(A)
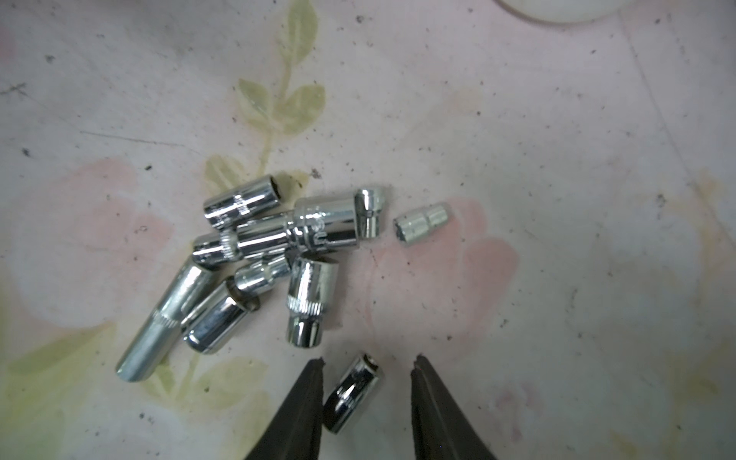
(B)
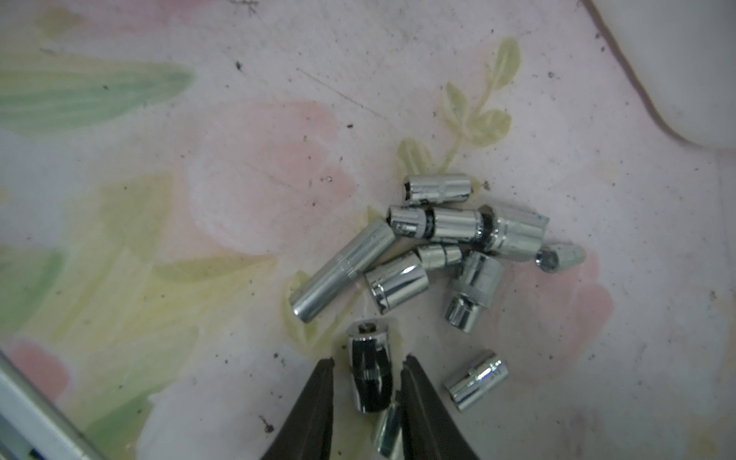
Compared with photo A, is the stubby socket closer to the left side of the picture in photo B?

no

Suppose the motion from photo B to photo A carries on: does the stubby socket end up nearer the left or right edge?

left

